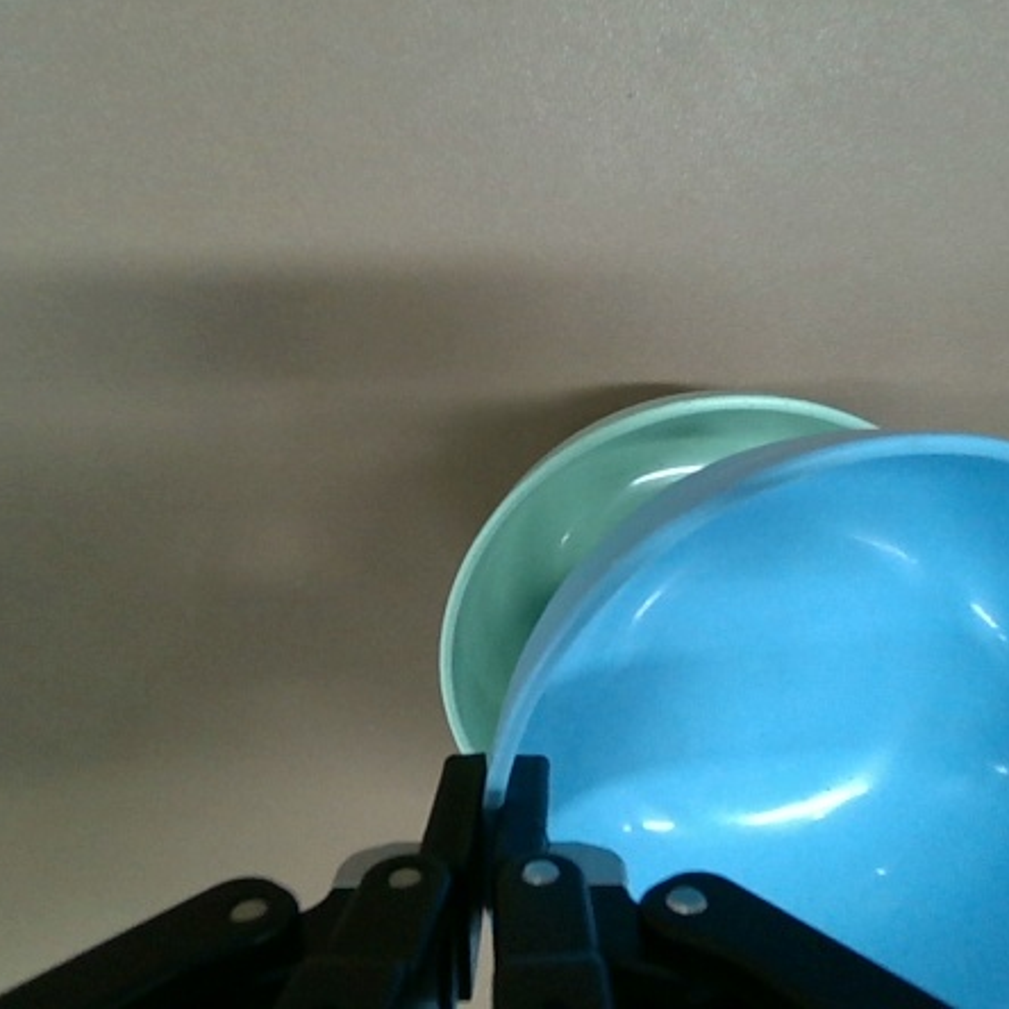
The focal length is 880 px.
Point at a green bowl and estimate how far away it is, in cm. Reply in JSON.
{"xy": [598, 476], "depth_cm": 22.6}
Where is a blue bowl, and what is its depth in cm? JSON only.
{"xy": [896, 680], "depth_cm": 17.2}
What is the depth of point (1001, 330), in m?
0.241
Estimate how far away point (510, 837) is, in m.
0.131
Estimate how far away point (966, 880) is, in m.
0.166
